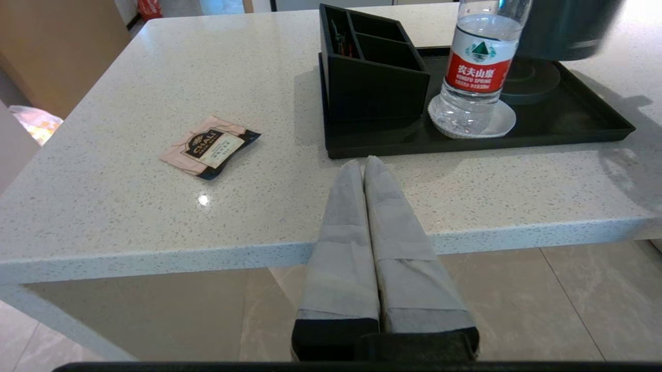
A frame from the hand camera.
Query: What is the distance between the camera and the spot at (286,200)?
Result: about 34.5cm
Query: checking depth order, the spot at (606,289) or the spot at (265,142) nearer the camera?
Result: the spot at (265,142)
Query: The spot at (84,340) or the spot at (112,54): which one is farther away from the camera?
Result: the spot at (112,54)
